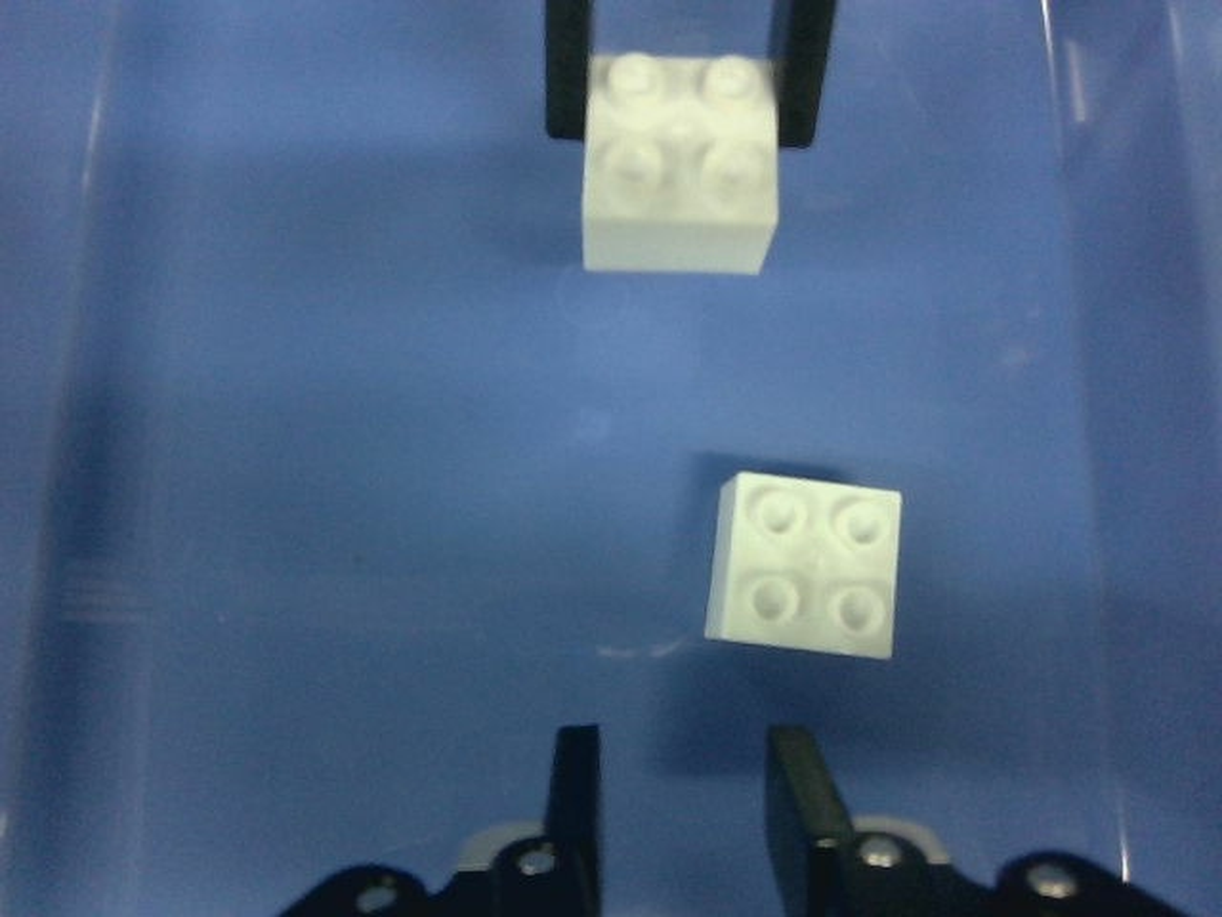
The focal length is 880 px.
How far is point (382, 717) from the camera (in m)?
0.165
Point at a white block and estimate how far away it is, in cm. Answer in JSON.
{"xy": [808, 549], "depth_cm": 15.7}
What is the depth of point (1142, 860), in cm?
16.5
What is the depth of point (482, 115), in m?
0.189
